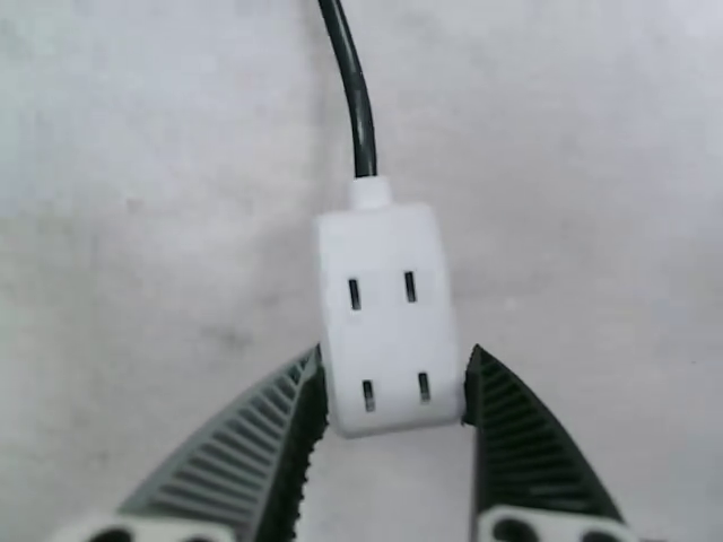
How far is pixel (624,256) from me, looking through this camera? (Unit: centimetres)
14.4cm
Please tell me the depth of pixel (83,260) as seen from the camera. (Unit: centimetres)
15.6cm
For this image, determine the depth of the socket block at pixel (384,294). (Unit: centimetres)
10.7cm
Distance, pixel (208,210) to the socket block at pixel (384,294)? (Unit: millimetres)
68mm
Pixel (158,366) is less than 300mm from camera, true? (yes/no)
Yes
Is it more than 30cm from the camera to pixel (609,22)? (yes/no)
No
